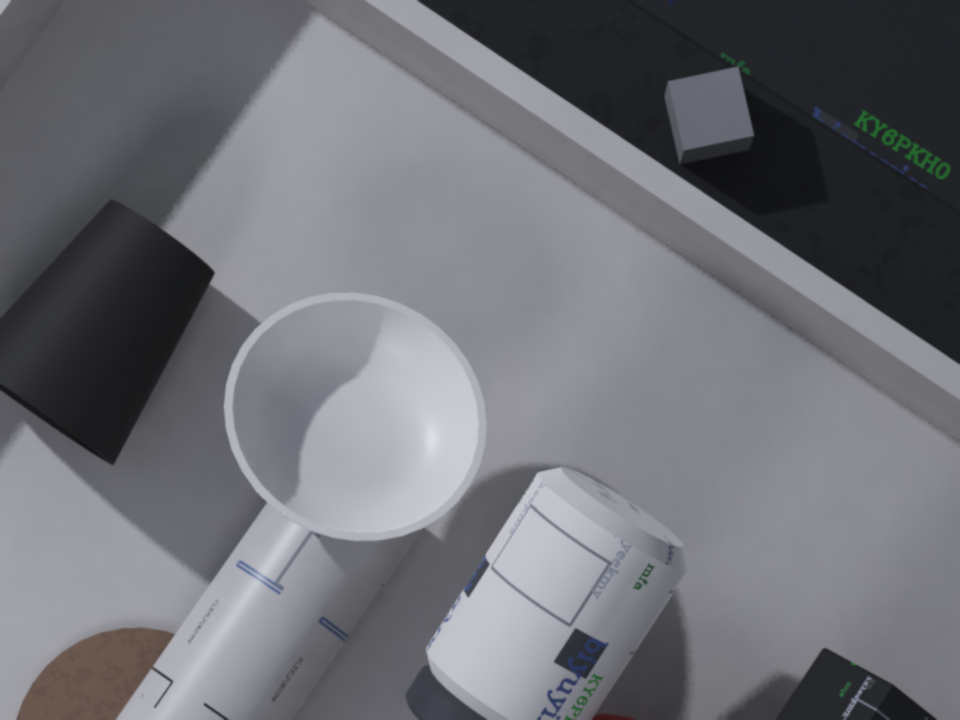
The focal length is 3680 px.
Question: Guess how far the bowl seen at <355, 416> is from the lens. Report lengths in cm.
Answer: 135

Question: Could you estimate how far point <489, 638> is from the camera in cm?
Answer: 128

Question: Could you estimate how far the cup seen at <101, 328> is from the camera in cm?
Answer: 135

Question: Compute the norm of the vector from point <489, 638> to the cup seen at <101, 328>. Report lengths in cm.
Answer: 19

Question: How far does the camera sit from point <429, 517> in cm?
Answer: 132

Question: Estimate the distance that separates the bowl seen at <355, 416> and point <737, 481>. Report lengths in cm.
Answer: 16

